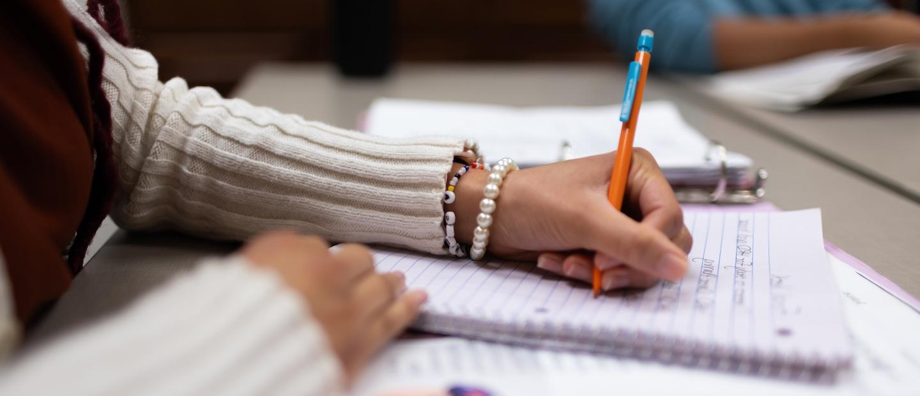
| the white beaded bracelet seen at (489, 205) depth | 20 in |
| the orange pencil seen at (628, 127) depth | 21 in |
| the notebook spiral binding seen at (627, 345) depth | 18 in |
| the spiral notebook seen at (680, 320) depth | 18 in |
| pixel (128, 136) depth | 22 in |
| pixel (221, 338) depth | 15 in |
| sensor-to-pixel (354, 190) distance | 22 in |
